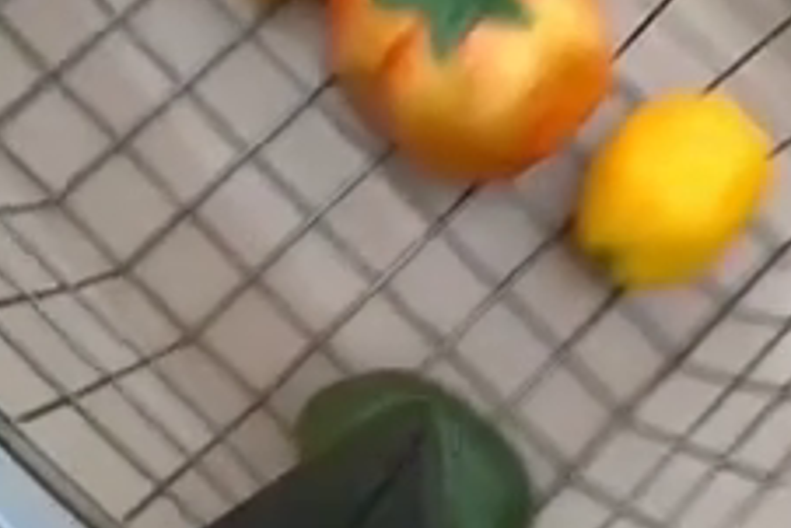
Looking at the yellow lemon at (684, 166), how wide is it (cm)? 6.0 cm
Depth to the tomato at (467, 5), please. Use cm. 29.7 cm
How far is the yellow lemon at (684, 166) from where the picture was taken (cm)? 32.2 cm
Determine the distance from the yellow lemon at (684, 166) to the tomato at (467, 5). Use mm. 75 mm
